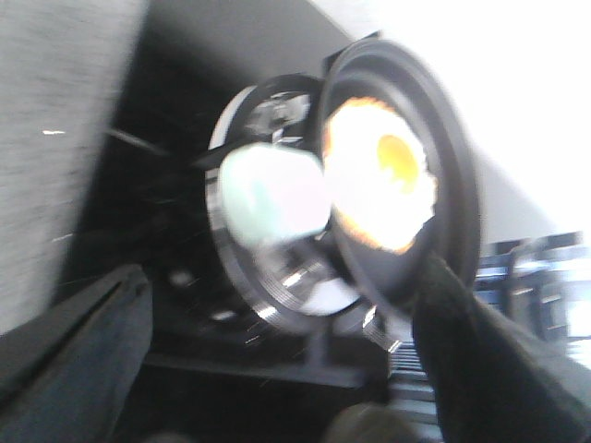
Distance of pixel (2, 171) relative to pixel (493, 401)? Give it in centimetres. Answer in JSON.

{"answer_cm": 20.2}

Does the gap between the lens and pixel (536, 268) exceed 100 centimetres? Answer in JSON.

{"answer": false}

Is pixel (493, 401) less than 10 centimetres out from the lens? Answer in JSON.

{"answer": true}

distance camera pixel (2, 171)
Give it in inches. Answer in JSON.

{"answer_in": 7.6}

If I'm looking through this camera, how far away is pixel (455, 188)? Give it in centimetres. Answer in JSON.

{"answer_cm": 32.2}

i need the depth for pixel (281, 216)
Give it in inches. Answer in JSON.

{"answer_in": 5.6}

